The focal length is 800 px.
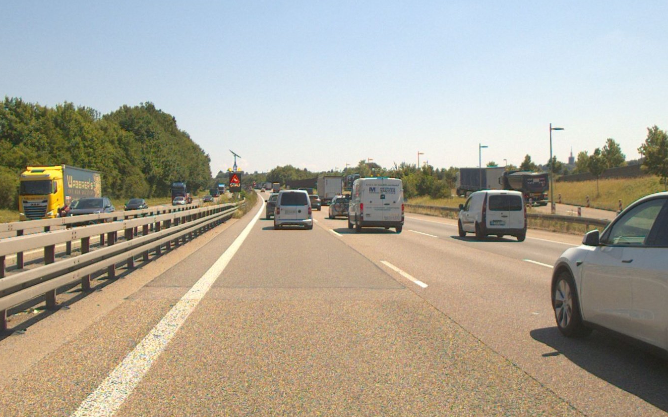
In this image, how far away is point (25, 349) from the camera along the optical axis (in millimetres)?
7903

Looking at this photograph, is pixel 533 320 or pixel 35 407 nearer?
pixel 35 407

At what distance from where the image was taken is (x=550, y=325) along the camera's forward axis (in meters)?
9.84

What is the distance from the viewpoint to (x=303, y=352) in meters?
7.99

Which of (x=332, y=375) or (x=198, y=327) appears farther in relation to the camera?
(x=198, y=327)

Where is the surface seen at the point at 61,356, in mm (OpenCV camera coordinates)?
(-2606, 1358, 7578)

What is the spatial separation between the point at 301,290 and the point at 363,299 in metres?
1.49

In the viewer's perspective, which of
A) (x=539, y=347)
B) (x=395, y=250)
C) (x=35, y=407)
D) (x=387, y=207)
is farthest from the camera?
(x=387, y=207)

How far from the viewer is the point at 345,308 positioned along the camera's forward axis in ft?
36.3

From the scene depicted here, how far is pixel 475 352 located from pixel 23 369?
4307 mm

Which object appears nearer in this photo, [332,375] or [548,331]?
[332,375]

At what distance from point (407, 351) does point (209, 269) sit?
30.2ft

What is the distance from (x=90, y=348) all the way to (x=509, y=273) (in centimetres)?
1044

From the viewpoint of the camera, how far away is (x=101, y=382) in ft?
21.5

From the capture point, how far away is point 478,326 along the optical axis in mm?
9742

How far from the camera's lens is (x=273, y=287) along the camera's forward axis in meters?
13.6

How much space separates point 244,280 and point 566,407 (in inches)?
359

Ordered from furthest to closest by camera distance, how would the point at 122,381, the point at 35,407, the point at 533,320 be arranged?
the point at 533,320
the point at 122,381
the point at 35,407

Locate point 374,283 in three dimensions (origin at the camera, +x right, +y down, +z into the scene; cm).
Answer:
(72, 127, 1443)

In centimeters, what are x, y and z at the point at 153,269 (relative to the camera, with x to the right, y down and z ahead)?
(-378, 122, 1663)

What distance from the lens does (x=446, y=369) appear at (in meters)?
7.28

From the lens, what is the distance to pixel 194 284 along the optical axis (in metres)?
14.1

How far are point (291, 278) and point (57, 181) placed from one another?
1804 inches
